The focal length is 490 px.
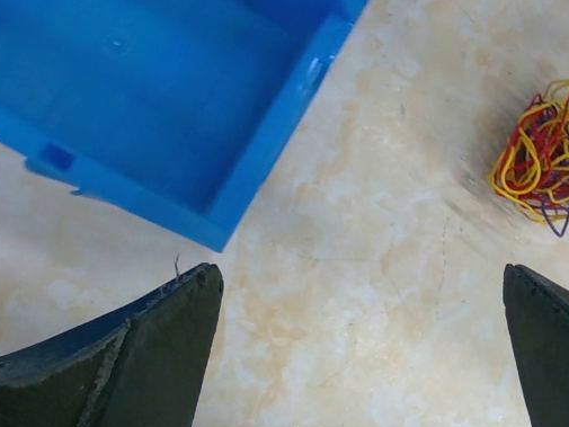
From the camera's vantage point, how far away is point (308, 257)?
1.004ft

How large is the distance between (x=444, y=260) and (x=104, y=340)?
0.851ft

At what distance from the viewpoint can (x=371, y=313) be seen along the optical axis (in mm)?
307

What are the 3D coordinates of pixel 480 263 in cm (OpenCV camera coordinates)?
(13.3, 3.4, 31.5)

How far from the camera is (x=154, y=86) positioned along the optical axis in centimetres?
30.2

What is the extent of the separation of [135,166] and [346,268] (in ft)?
0.458

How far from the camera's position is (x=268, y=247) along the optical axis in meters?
0.304

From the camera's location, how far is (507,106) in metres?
0.322

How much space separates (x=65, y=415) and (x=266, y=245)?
0.746 feet

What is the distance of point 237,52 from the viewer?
0.306m

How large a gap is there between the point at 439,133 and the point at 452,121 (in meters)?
0.013

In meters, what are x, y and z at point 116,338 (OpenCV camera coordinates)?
(-0.031, 0.023, 0.096)

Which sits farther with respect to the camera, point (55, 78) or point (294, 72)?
point (55, 78)

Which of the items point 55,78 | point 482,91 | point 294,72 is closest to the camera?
point 294,72

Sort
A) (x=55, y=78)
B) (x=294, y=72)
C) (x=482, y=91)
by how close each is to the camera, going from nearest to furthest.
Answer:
(x=294, y=72) → (x=55, y=78) → (x=482, y=91)

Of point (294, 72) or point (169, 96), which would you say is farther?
point (169, 96)

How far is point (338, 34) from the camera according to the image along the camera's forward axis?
258mm

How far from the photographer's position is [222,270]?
0.990ft

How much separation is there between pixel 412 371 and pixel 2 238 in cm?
25.3

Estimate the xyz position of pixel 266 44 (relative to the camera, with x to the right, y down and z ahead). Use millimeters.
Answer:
(-10, -105, 307)

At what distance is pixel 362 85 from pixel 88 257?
195 mm

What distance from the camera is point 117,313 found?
0.359ft
